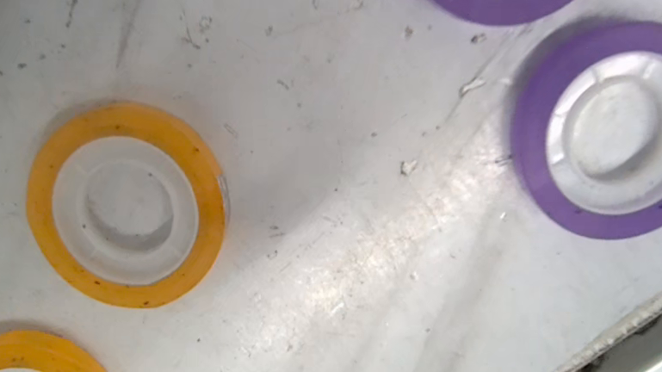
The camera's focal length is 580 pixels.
Input: I want to know how far the yellow strip at <115, 120> is from the camera. Round it.
Output: About 15 centimetres
Input: teleop here, will the yellow strip at <115, 120> fit between the pads at 7 centimetres open? Reply YES or NO.
Output: YES
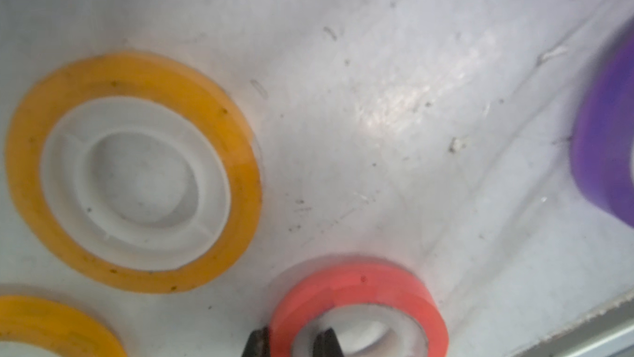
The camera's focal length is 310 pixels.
Input: I want to know how far the yellow strip at <134, 74> is from the camera. Round it.
Output: About 6 centimetres
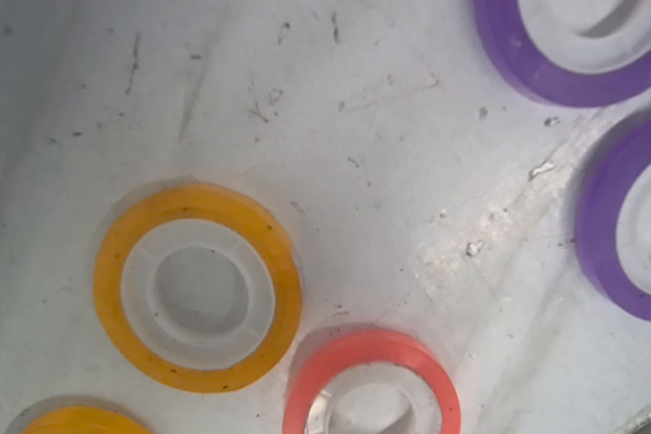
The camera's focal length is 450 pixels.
Input: I want to know how far the yellow strip at <194, 202> is from the camera. Round it.
Output: About 11 centimetres
